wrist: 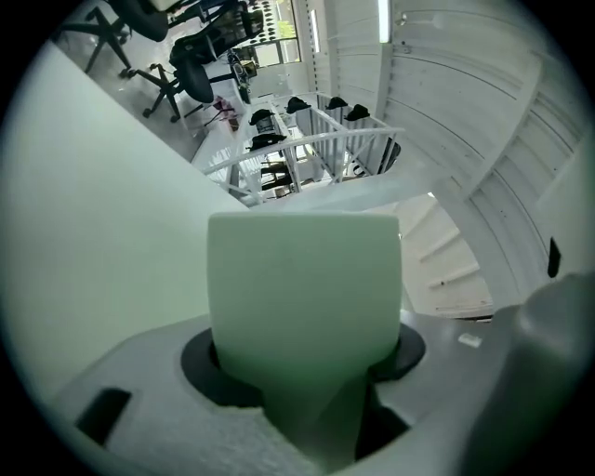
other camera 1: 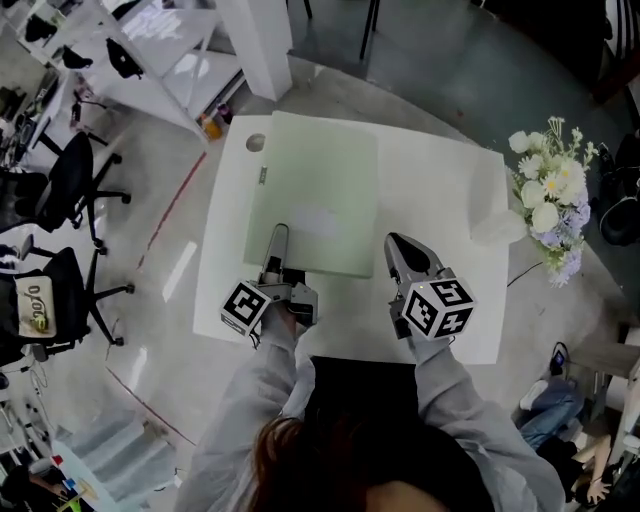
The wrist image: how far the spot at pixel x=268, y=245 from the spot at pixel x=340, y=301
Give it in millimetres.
53mm.
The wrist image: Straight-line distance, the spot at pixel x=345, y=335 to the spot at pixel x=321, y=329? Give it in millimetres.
17mm.
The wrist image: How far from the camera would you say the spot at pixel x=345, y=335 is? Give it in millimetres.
76mm.
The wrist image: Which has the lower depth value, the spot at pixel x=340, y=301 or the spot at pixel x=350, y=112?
The spot at pixel x=340, y=301.
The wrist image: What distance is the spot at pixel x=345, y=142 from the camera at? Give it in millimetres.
993mm.
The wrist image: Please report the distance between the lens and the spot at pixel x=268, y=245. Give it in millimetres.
77mm.
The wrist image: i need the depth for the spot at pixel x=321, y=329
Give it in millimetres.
76mm.
